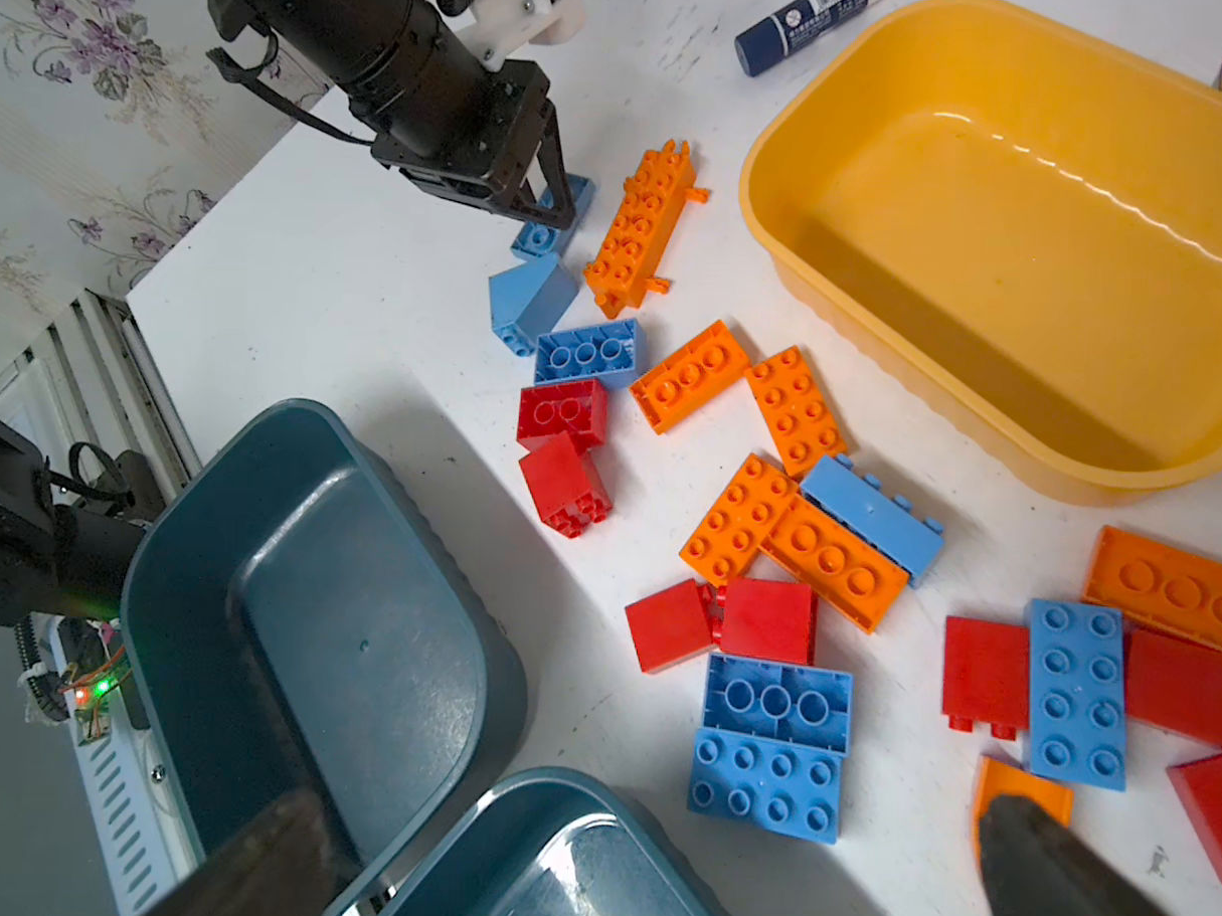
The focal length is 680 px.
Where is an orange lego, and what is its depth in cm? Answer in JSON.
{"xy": [1187, 595], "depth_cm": 27.2}
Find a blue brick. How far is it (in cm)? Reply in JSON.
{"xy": [1072, 629], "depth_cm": 27.2}
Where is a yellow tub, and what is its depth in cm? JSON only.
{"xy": [1106, 256], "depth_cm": 33.4}
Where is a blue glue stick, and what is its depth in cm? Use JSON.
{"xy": [777, 34], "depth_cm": 43.3}
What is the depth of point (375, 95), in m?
0.315
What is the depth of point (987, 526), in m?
0.313
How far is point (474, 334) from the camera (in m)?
0.458
